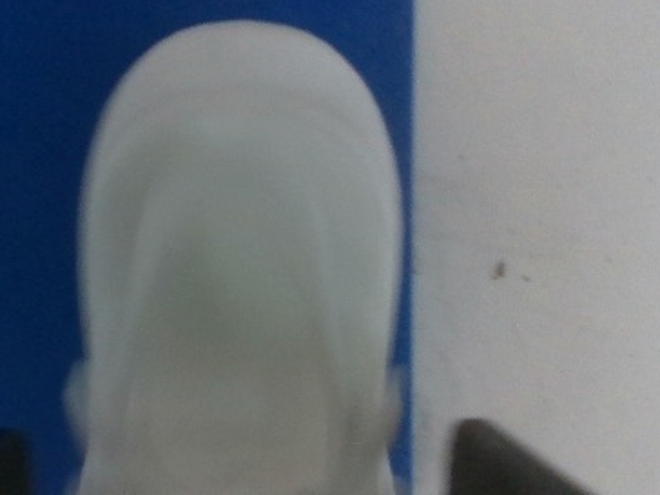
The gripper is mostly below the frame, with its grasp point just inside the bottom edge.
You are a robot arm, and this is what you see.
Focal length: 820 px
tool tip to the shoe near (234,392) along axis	2 centimetres
